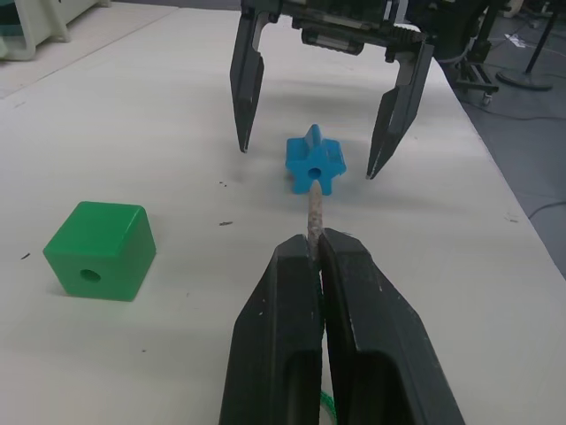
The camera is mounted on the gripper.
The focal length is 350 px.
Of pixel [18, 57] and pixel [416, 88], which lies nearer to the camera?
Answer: Pixel [416, 88].
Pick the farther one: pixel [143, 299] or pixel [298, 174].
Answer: Pixel [298, 174].
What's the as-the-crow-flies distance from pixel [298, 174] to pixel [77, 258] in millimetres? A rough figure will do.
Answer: 115 millimetres.
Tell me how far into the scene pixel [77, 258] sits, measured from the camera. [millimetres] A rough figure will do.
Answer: 129 millimetres.
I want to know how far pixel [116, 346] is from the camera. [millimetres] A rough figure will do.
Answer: 130 millimetres.
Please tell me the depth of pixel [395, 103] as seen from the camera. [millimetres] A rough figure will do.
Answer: 186 millimetres.
